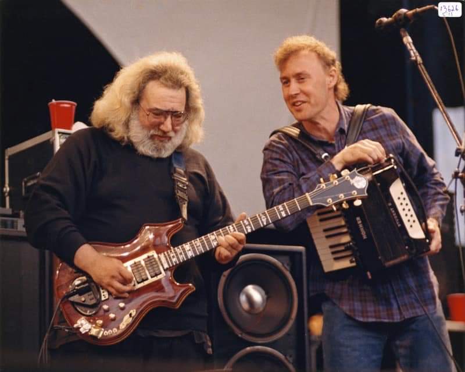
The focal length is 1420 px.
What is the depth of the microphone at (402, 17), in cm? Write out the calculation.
Edges: (379, 28), (433, 4)
Real span parallel to the image plane ≈ 23.3 cm
Apparent span = √((433 − 379)² + (28 − 4)²) = 59 px
Depth = focal length × real span / apparent span = 1420 × 23.3 / 59 = 560.8 cm
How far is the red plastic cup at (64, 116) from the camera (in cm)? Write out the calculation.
Edges: (62, 100), (62, 129)
Real span parallel to the image plane ≈ 13.3 cm
Apparent span = 129 − 100 = 29 px
Depth = focal length × real span / apparent span = 1420 × 13.3 / 29 = 651.2 cm
